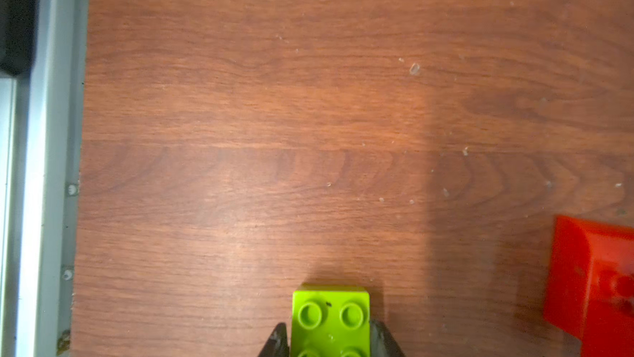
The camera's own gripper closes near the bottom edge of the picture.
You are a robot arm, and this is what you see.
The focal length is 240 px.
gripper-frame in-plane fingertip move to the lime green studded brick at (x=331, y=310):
left 1 millimeter / up 8 millimeters
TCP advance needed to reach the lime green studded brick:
5 millimeters
